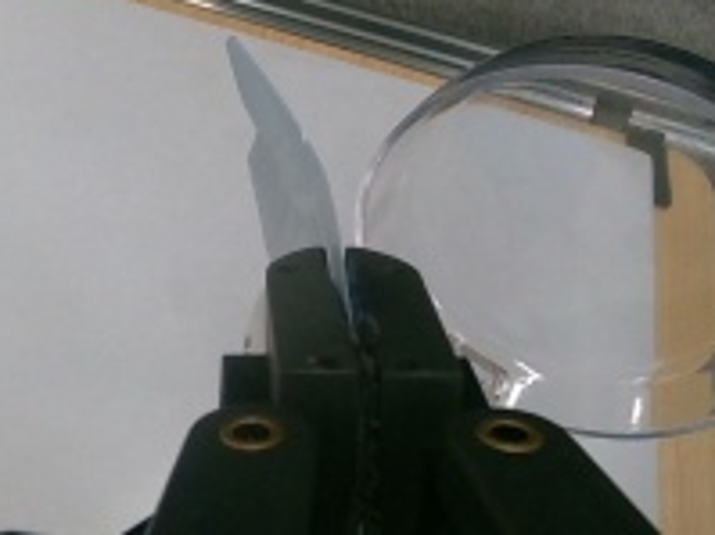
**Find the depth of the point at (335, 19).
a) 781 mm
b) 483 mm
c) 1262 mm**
c

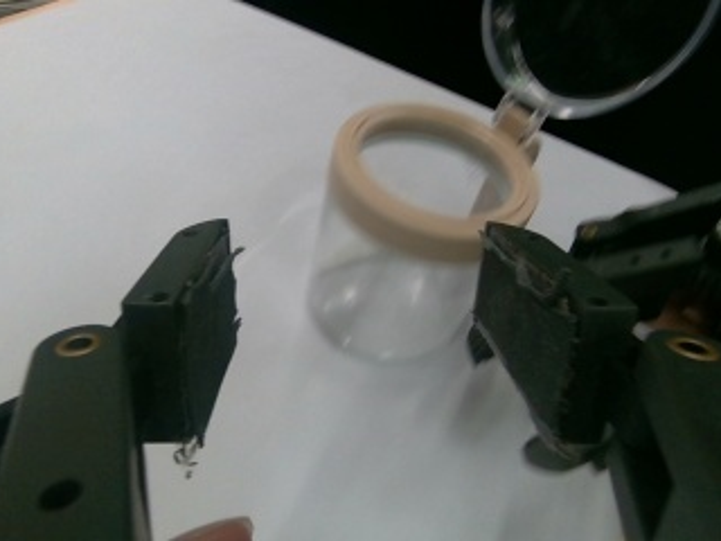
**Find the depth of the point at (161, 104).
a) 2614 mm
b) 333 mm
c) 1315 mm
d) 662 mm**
b

